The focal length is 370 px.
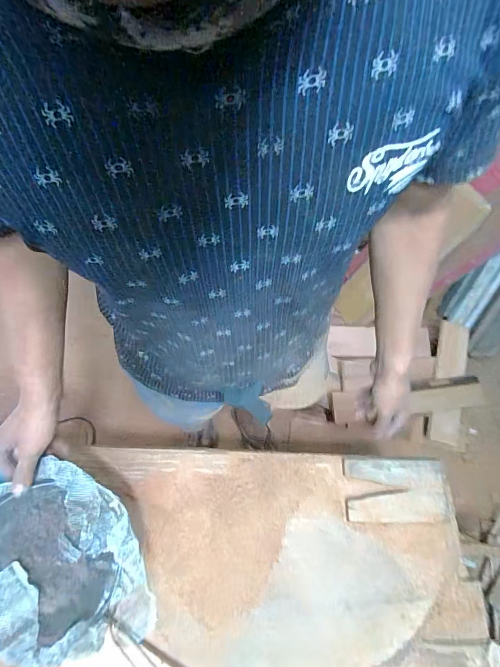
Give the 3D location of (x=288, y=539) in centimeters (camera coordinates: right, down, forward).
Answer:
(7.5, 40.1, 72.1)

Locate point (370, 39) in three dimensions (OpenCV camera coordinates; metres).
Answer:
(0.058, -0.143, 0.180)

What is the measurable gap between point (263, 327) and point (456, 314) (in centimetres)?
132.7

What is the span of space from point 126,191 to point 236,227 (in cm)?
7.2

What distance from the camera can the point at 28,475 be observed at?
498mm

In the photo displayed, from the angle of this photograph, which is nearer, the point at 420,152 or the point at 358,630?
the point at 420,152

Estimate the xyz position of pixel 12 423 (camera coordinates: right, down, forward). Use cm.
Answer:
(-31.0, 11.8, 48.4)

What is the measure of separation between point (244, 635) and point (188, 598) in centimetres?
11.8

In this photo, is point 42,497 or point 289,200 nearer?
point 289,200

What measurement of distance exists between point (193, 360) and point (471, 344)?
4.424 feet

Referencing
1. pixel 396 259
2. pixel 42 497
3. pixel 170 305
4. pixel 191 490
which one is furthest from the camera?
pixel 191 490

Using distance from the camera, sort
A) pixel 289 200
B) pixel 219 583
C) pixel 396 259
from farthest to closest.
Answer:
1. pixel 219 583
2. pixel 396 259
3. pixel 289 200

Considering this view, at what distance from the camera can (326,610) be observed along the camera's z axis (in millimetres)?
680

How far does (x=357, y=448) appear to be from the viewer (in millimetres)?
1390

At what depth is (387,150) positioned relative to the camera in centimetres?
22.4

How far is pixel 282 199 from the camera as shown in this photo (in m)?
0.233

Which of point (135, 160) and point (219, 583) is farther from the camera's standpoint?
point (219, 583)

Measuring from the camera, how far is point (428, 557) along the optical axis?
720 mm

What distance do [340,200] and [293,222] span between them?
0.033m

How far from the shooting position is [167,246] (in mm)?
248

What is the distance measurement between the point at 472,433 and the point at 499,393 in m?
0.225

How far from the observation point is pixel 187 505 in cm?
71.8

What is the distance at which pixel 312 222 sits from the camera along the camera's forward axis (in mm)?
252
